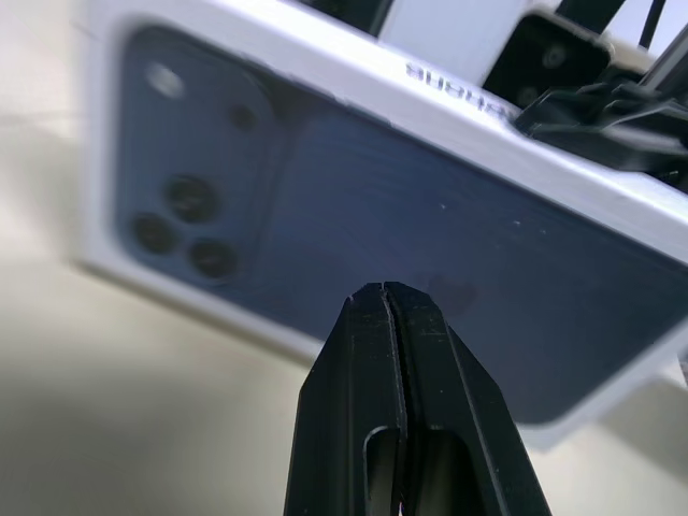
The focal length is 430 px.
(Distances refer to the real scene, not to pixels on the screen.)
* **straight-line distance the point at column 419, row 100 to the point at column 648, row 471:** 0.205 meters
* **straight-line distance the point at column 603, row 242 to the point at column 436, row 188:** 0.049 meters
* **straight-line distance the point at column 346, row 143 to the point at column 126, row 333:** 0.101 meters
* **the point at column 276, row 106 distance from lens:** 0.108 meters
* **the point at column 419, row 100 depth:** 0.101 meters
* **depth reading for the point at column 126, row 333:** 0.145 meters
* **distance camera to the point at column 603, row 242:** 0.114 meters
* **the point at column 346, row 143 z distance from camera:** 0.107 meters
